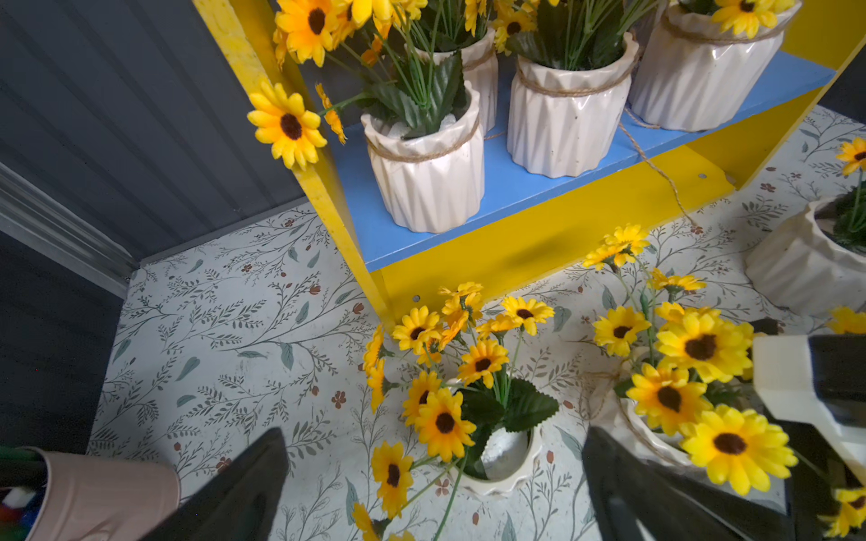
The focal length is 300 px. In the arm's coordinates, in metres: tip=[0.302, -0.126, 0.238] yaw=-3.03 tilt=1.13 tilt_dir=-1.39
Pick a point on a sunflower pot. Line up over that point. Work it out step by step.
Sunflower pot: at (702, 68)
Going straight down, the gripper lands at: (460, 484)
Gap right in the image ≈ 0.213 m
Gap up in the image ≈ 0.249 m
Image right, in the arm's axes = (cos(yaw), sin(yaw)) = (cos(-3.03), sin(-3.03)) = (-0.994, -0.111)
Image up, in the arm's axes = (-sin(yaw), cos(yaw)) = (0.111, -0.994)
Move = gap right × image right + gap up × image up = 0.213 × (-0.994, -0.111) + 0.249 × (0.111, -0.994) = (-0.184, -0.271) m
Target = tip + move = (0.302, -0.126) + (-0.184, -0.271) = (0.118, -0.397) m
Length of the move = √((-0.184)² + (-0.271)²) = 0.328 m
Lined up already (within 0.02 m)? 0.328 ≥ 0.02, so no
